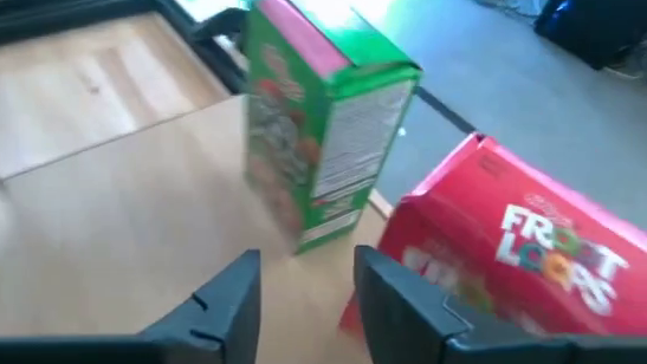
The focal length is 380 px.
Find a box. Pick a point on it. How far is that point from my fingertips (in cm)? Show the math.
Where the fingertips would meet: pixel (311, 260), depth ~ 10.9 cm
Box: pixel (332, 80), depth ~ 13.4 cm
Ahead = object depth - fingertip depth = 13.4 - 10.9 = 2.5 cm
Right of the fingertips ~ 1.0 cm
Down from the fingertips ~ -5.8 cm
Straight-line distance = sqrt(ahead**2 + right**2 + down**2) = sqrt(2.5**2 + 1.0**2 + (-5.8)**2) = 6.4 cm
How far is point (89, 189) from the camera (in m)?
0.24
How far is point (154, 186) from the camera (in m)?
0.25
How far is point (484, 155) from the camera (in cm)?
11.0
